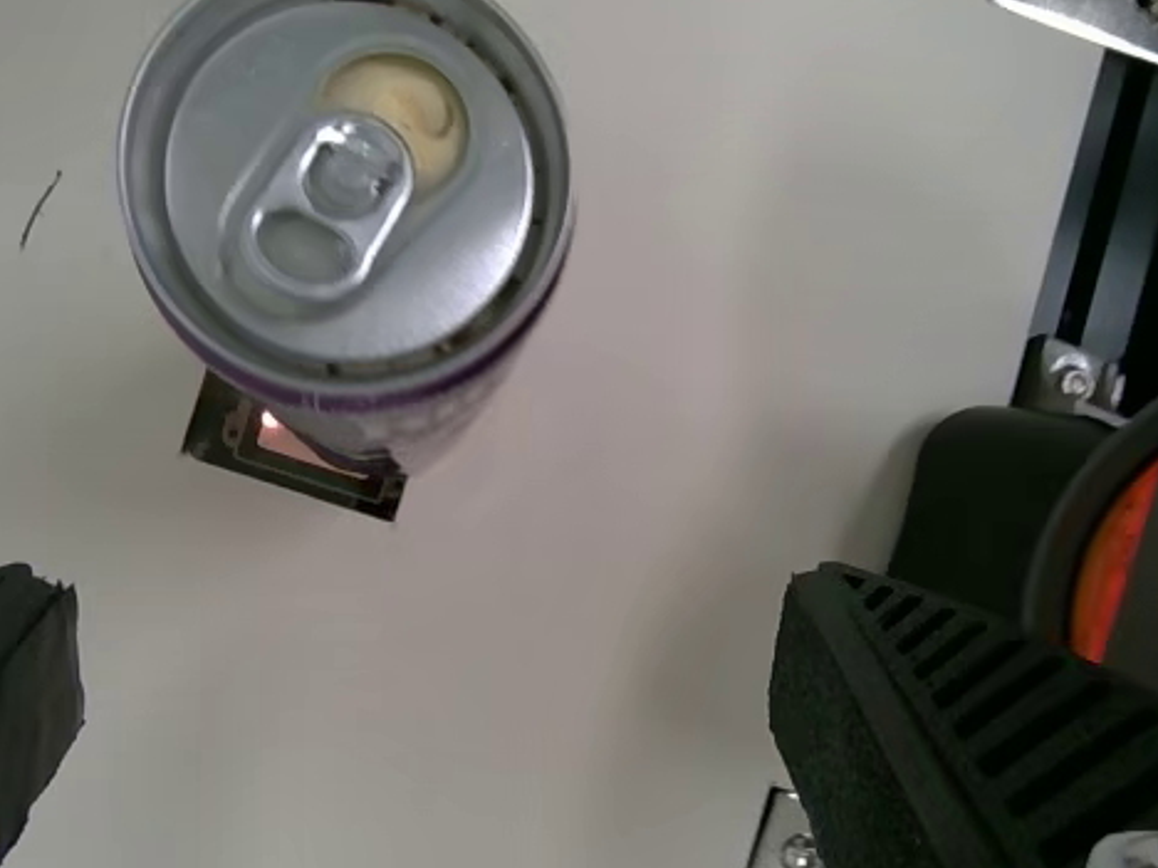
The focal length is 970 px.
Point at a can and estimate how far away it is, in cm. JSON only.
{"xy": [347, 194], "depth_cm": 11.6}
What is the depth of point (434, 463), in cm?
26.6
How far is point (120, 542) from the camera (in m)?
0.260
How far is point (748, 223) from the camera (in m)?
0.277
